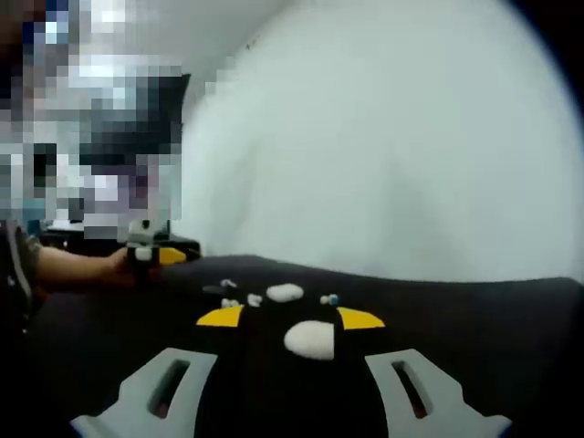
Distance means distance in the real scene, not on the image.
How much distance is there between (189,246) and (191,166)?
76.6 centimetres

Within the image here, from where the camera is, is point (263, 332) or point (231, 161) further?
point (231, 161)

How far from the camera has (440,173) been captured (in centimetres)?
34.4

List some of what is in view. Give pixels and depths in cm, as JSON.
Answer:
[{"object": "teal-tipped earphone", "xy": [330, 298], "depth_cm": 28.7}]

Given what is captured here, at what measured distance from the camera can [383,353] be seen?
2.20 inches

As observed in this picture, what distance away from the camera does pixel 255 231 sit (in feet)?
2.73

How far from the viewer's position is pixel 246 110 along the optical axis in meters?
0.94

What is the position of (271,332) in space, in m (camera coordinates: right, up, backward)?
(-0.024, -0.132, -0.199)

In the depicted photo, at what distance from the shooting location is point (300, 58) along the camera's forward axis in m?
0.67

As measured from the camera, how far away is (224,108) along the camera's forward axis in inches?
45.39

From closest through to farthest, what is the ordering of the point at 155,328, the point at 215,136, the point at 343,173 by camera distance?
the point at 155,328, the point at 343,173, the point at 215,136

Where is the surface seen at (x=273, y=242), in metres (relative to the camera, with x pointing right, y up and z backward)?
(-0.073, -0.086, -0.747)

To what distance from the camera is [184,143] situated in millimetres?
1797

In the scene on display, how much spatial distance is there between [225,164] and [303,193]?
632 millimetres

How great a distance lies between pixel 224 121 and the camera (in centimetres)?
111.8

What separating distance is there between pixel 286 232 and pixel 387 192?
379mm

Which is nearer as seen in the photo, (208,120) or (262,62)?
(262,62)

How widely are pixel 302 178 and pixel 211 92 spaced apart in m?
1.52
